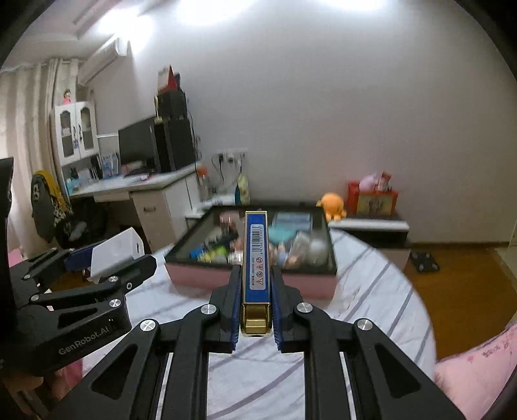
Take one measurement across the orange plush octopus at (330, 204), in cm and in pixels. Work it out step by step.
True span ≈ 17.5 cm
Opposite edges: (324, 194), (340, 219)
Span in pixels = √((340 - 324)² + (219 - 194)²) = 30 px
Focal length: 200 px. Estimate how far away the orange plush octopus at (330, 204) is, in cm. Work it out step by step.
Depth = focal length × true span / span in pixels = 200 × 17.5 / 30 = 116.7 cm
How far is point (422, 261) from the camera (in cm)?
114.3
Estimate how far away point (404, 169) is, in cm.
111.5
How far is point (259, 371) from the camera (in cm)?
18.1
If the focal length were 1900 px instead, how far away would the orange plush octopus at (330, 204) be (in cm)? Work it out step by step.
Depth = focal length × true span / span in pixels = 1900 × 17.5 / 30 = 1108.3 cm
